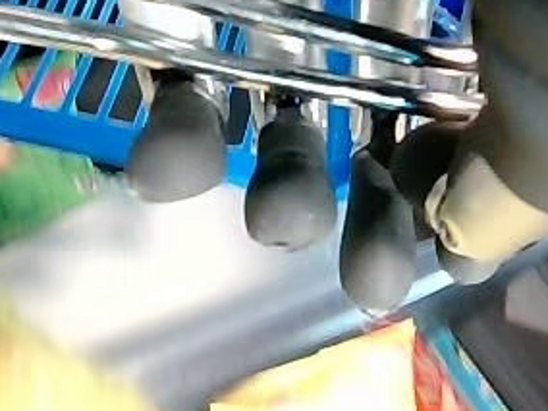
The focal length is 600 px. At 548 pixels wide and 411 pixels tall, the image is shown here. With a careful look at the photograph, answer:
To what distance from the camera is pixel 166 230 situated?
2.431 feet

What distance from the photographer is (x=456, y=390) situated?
549 millimetres

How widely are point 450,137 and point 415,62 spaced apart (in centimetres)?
1.6

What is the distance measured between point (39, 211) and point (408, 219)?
0.602 metres

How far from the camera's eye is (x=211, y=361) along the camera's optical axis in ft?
1.219

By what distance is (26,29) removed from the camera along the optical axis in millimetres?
112

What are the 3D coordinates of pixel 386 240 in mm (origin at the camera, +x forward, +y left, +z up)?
(122, -23, -7)

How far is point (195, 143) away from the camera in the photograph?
0.391 ft

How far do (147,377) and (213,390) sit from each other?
45 millimetres

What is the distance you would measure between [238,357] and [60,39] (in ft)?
0.972

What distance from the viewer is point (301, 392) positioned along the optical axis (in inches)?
15.83

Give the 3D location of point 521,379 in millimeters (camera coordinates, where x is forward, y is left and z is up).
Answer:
(855, -365, -254)

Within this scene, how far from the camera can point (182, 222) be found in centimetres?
75.1

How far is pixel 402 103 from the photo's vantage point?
0.405 ft

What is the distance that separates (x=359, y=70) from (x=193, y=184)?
41 mm

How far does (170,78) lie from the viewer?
129mm

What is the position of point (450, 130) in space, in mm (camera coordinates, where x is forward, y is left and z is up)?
(117, -34, 15)
